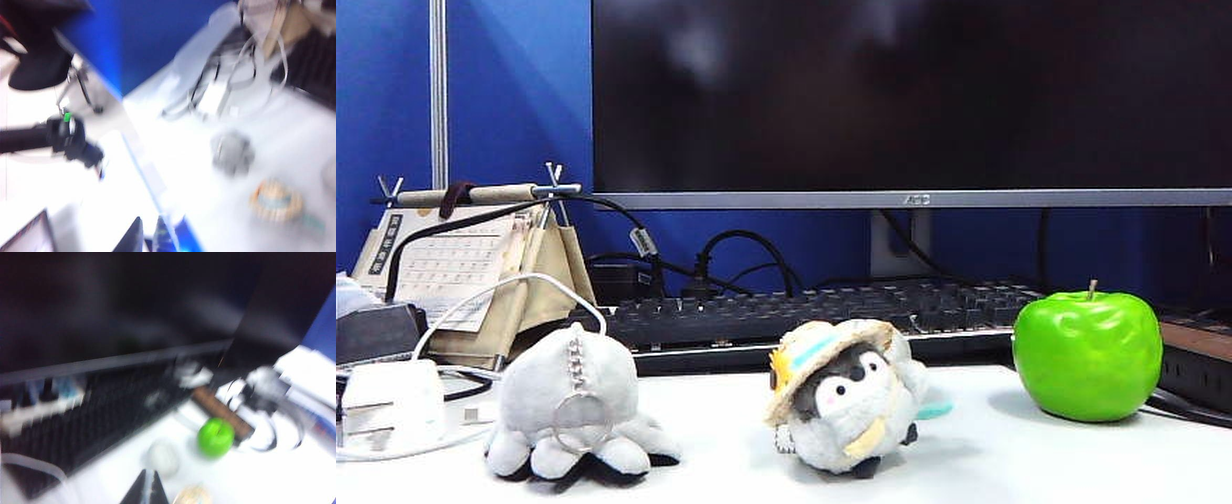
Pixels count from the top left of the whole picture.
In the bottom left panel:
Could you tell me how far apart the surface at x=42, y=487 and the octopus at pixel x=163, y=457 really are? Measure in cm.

21 cm

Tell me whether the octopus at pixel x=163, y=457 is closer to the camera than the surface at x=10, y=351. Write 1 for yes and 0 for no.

0

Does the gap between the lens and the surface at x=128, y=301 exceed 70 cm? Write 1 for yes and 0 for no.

0

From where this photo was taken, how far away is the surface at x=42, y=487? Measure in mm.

392 mm

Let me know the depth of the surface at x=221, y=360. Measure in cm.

83 cm

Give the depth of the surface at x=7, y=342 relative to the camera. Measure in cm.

37 cm

